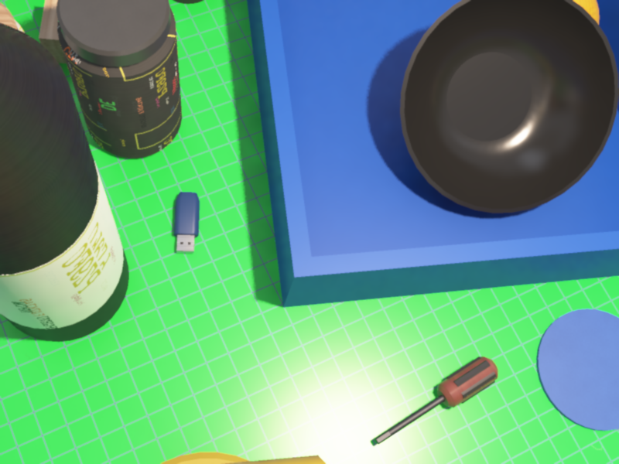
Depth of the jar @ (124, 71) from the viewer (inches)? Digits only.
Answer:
17.5
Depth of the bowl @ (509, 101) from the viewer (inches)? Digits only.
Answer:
22.5
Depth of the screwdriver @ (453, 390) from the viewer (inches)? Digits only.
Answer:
19.9
